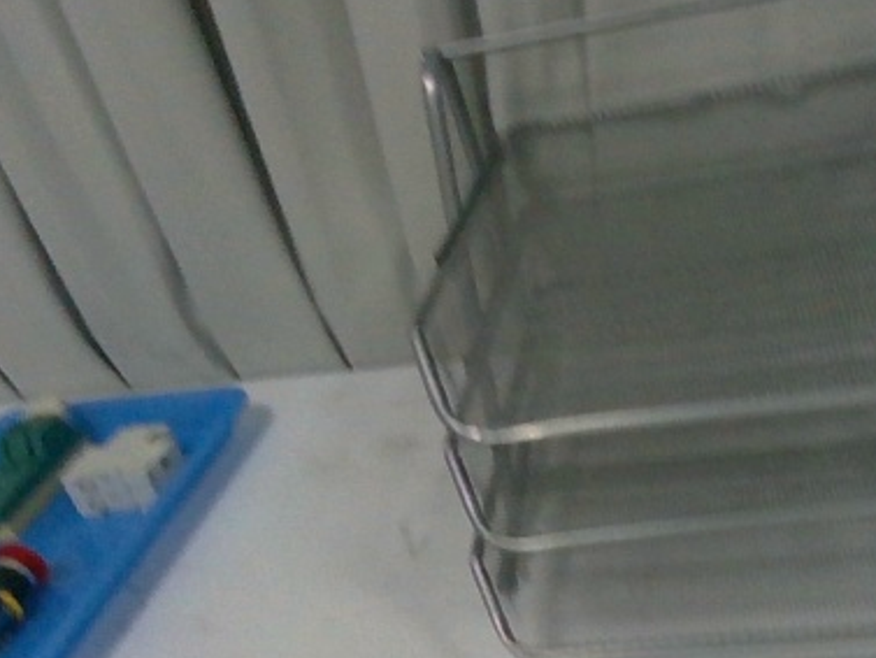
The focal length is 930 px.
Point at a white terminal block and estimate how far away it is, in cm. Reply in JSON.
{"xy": [112, 477], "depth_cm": 67.8}
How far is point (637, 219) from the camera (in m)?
0.675
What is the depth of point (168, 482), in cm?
67.4
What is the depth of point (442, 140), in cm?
49.2
